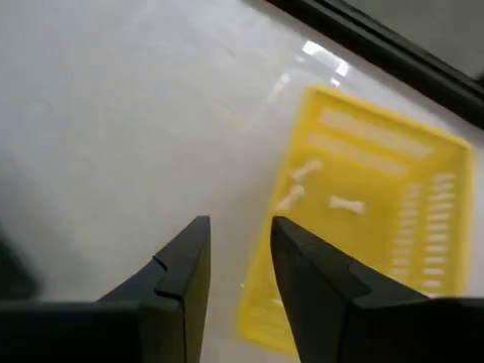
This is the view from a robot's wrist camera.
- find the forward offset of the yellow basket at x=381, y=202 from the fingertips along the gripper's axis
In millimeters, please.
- The yellow basket at x=381, y=202 is 124 mm ahead.
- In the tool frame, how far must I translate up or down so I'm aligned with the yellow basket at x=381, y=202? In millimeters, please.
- You'd move 45 mm down.
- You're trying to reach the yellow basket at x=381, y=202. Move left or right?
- Confirmed: right.
